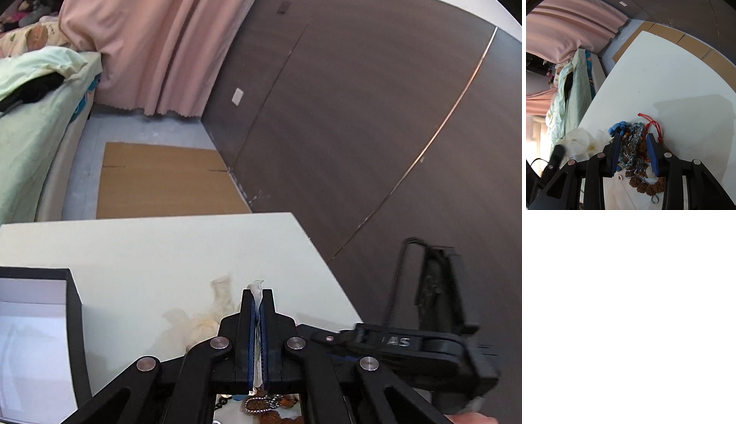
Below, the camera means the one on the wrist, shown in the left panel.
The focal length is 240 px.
Operator: What distance is the point at (x=256, y=407) from the camera at, in cm? Just the number.
Robot: 15.0
Operator: How long would a straight line from the point at (x=236, y=185) to the point at (x=256, y=407) be, in cm? Just the number.
Robot: 111.6
Operator: What's the camera-distance offset of the point at (x=283, y=89) beyond the point at (x=175, y=261), in cm? Just the number.
Robot: 69.3
Operator: How far do you reckon the point at (x=406, y=97) is from the point at (x=311, y=285), in cm? Just the number.
Robot: 59.2
Operator: From where this photo was taken, how far away is the point at (x=311, y=285), in cm? Just the number.
Robot: 29.8
